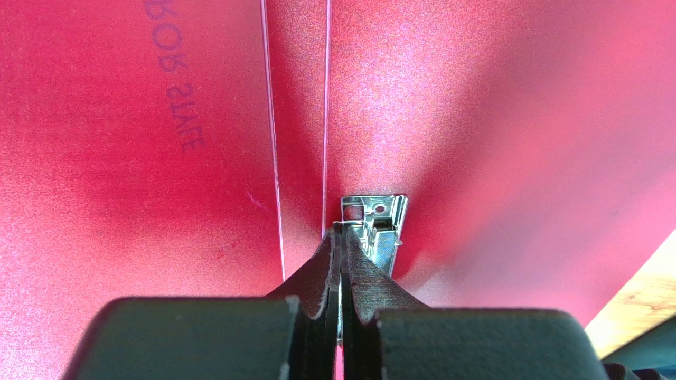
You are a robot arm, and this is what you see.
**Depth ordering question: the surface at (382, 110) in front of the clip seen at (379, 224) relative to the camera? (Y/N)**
Y

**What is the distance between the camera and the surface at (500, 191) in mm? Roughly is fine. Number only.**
162

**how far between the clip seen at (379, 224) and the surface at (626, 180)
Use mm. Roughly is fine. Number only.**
141

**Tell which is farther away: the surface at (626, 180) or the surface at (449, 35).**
surface at (626, 180)

